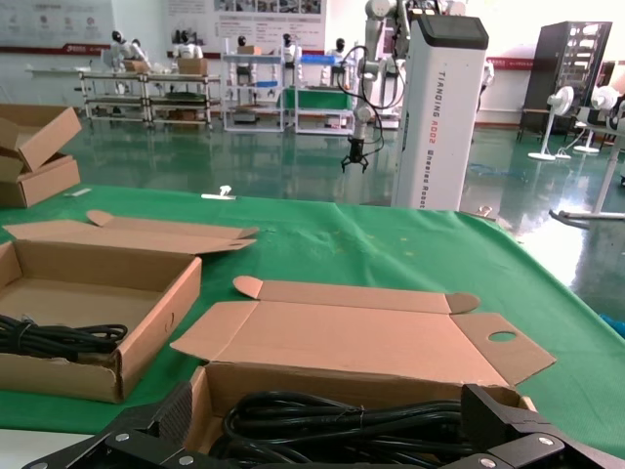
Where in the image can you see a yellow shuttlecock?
I can't spot any yellow shuttlecock.
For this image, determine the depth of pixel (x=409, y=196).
1.76 m
